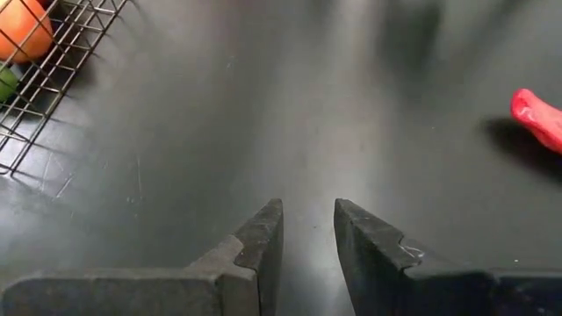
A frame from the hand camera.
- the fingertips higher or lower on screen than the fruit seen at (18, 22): lower
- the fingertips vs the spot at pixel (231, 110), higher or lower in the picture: lower
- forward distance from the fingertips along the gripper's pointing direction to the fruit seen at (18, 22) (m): 0.19
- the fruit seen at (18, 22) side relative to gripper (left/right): left
